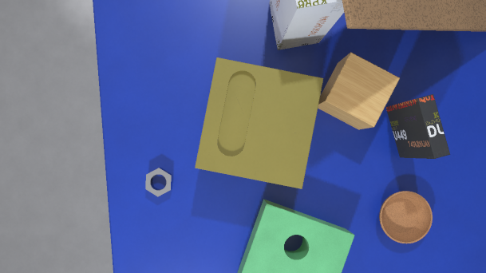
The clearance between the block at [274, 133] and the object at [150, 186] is 3.0 centimetres.
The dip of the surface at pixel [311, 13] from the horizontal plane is 90 degrees.
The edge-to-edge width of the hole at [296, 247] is 2.4 centimetres.
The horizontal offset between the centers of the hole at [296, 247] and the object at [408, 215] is 11.7 centimetres.
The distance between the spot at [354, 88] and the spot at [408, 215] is 15.3 centimetres.
